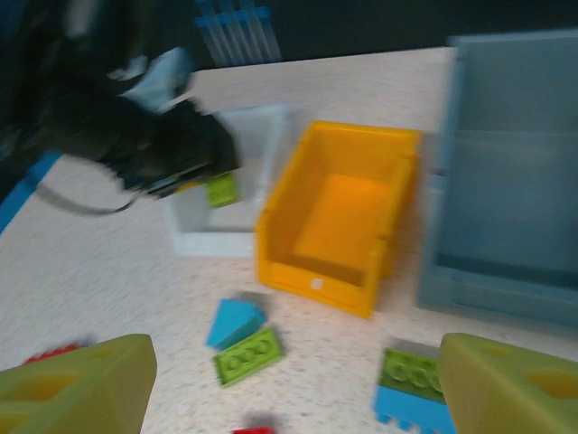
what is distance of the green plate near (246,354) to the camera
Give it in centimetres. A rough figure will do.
approximately 34 cm
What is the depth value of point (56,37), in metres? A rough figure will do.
approximately 0.20 m
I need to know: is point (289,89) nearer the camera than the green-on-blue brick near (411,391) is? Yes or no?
no
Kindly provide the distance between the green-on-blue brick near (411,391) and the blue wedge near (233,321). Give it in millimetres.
approximately 166 mm
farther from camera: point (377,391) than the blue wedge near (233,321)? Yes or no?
no
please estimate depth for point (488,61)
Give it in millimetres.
approximately 340 mm
